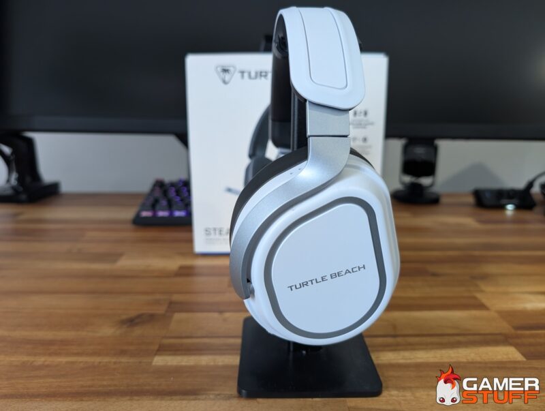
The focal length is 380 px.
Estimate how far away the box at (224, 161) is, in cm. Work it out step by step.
Edges: (188, 150), (384, 150)
Actual span ≈ 26.4 cm
Span in the image = 384 - 188 = 196 px
Depth = focal length × actual span / span in the image = 380 × 26.4 / 196 = 51.2 cm
